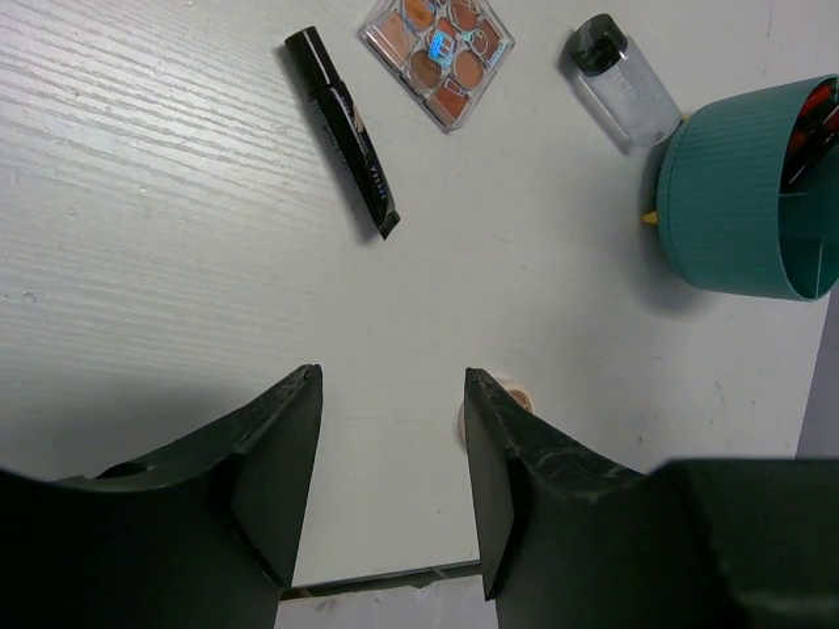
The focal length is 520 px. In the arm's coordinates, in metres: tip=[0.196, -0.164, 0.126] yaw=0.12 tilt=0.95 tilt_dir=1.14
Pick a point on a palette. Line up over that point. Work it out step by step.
Palette: pixel (443, 46)
Spot straight below the gripper: (257, 331)
Gap right in the image ~ 0.099 m
Gap up in the image ~ 0.145 m
Image right, in the arm's axes = (cos(yaw), sin(yaw)) = (cos(0.12), sin(0.12)) = (0.993, 0.120)
Image up, in the arm's axes = (-sin(yaw), cos(yaw)) = (-0.120, 0.993)
Move = gap right * image right + gap up * image up = 0.099 * (0.993, 0.120) + 0.145 * (-0.120, 0.993) = (0.081, 0.156) m
New position = tip + move = (0.196, -0.164) + (0.081, 0.156) = (0.277, -0.008) m
Distance to move = sqrt(0.081**2 + 0.156**2) = 0.176 m
Lined up to begin with (within 0.02 m)? 0.176 >= 0.02, so no
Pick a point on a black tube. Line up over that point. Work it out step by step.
Black tube: pixel (328, 92)
Spot straight below the gripper: (257, 331)
Gap right in the image ~ 0.029 m
Gap up in the image ~ 0.107 m
Image right, in the arm's axes = (cos(yaw), sin(yaw)) = (cos(0.12), sin(0.12)) = (0.993, 0.120)
Image up, in the arm's axes = (-sin(yaw), cos(yaw)) = (-0.120, 0.993)
Move = gap right * image right + gap up * image up = 0.029 * (0.993, 0.120) + 0.107 * (-0.120, 0.993) = (0.016, 0.110) m
New position = tip + move = (0.196, -0.164) + (0.016, 0.110) = (0.212, -0.054) m
Distance to move = sqrt(0.016**2 + 0.110**2) = 0.111 m
Lined up to begin with (within 0.02 m)? 0.111 >= 0.02, so no
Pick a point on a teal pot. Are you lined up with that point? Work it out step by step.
Teal pot: pixel (738, 236)
Spot straight below the gripper: (257, 331)
Gap right in the image ~ 0.292 m
Gap up in the image ~ 0.049 m
Image right, in the arm's axes = (cos(yaw), sin(yaw)) = (cos(0.12), sin(0.12)) = (0.993, 0.120)
Image up, in the arm's axes = (-sin(yaw), cos(yaw)) = (-0.120, 0.993)
Move = gap right * image right + gap up * image up = 0.292 * (0.993, 0.120) + 0.049 * (-0.120, 0.993) = (0.284, 0.084) m
New position = tip + move = (0.196, -0.164) + (0.284, 0.084) = (0.480, -0.080) m
Distance to move = sqrt(0.284**2 + 0.084**2) = 0.296 m
Lined up (within 0.02 m)? 0.296 >= 0.02, so no
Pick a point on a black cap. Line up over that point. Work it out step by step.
Black cap: pixel (598, 42)
Spot straight below the gripper: (257, 331)
Gap right in the image ~ 0.196 m
Gap up in the image ~ 0.162 m
Image right, in the arm's axes = (cos(yaw), sin(yaw)) = (cos(0.12), sin(0.12)) = (0.993, 0.120)
Image up, in the arm's axes = (-sin(yaw), cos(yaw)) = (-0.120, 0.993)
Move = gap right * image right + gap up * image up = 0.196 * (0.993, 0.120) + 0.162 * (-0.120, 0.993) = (0.175, 0.184) m
New position = tip + move = (0.196, -0.164) + (0.175, 0.184) = (0.371, 0.020) m
Distance to move = sqrt(0.175**2 + 0.184**2) = 0.254 m
Lined up to begin with (within 0.02 m)? 0.254 >= 0.02, so no
